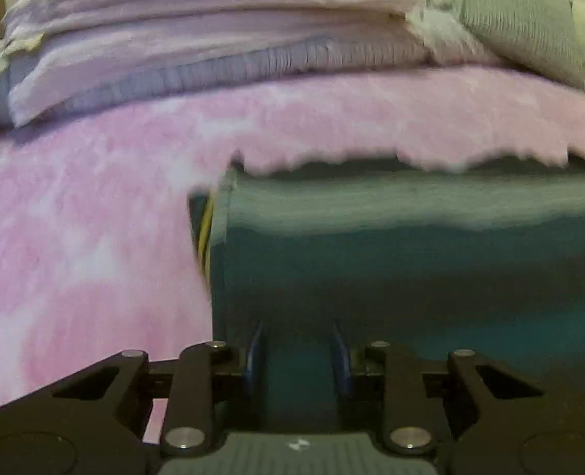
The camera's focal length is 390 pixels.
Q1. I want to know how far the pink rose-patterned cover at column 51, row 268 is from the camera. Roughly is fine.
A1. 26 cm.

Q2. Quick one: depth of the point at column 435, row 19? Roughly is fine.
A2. 78 cm.

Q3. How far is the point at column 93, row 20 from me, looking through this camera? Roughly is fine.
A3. 47 cm.

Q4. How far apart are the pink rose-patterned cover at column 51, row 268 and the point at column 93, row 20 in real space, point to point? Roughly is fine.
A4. 43 cm.

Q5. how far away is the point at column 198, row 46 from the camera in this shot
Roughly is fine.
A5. 54 cm.

